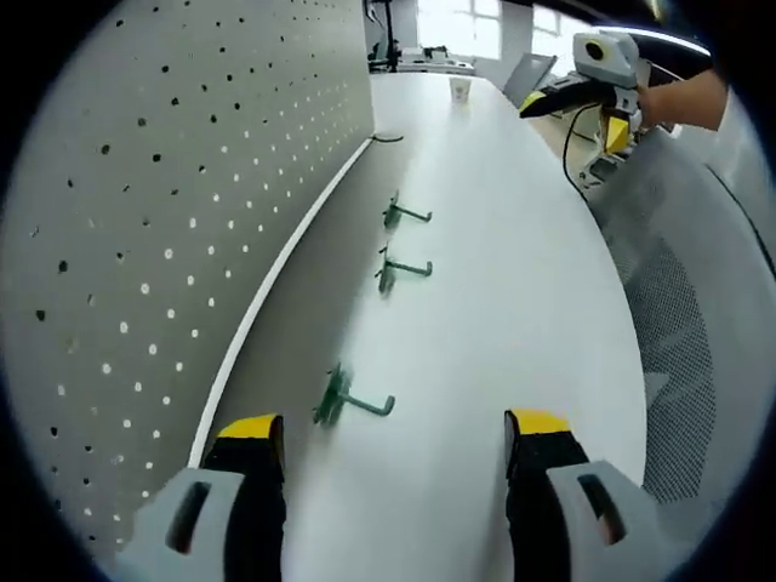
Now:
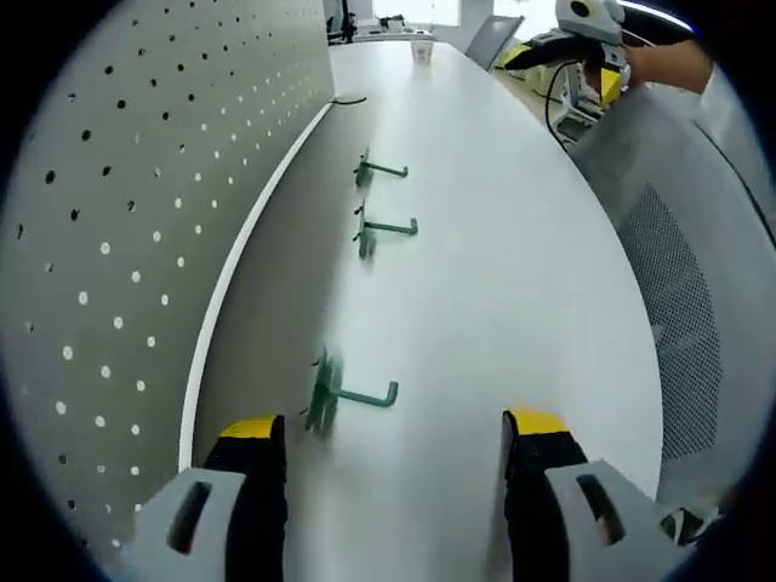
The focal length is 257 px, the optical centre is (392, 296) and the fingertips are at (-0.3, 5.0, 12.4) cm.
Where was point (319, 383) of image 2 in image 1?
[331, 388]
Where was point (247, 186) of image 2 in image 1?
[288, 215]
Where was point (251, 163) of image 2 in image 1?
[294, 195]
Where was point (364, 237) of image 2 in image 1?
[385, 274]
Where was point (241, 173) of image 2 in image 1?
[285, 204]
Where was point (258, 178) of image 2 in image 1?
[299, 209]
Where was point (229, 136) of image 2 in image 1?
[277, 170]
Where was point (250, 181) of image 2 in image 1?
[291, 211]
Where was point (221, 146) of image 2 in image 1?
[270, 179]
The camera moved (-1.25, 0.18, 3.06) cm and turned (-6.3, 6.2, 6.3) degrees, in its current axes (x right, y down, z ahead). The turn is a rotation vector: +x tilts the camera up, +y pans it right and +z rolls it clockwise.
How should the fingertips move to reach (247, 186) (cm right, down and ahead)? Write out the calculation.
Same point in image 1: (288, 215)
Lens distortion: too large to triangulate
Depth by eye: about 17.8 cm
Right of the camera: about -12.2 cm
Down from the camera: about -9.4 cm
Offset = (right, down, depth) - fingertips = (-12.2, -9.4, 17.8) - (-0.3, 5.0, 12.4) = (-11.9, -14.4, 5.4) cm
Would closing now pinch that exact spot? no
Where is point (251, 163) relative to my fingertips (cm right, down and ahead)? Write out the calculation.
Same point in image 1: (294, 195)
Lens distortion: too large to triangulate
Depth by eye: about 17.5 cm
Right of the camera: about -12.1 cm
Down from the camera: about -11.5 cm
Offset = (right, down, depth) - fingertips = (-12.1, -11.5, 17.5) - (-0.3, 5.0, 12.4) = (-11.8, -16.5, 5.1) cm
Would closing now pinch that exact spot? no
